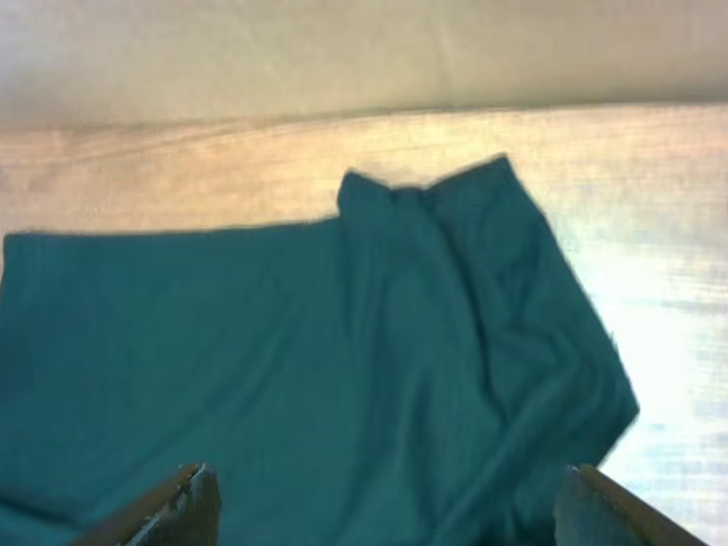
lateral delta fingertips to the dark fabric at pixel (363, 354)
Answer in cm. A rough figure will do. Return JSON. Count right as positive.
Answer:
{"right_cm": -2}
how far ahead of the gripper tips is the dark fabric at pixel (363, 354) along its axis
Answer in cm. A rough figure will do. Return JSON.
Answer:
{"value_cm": 30}
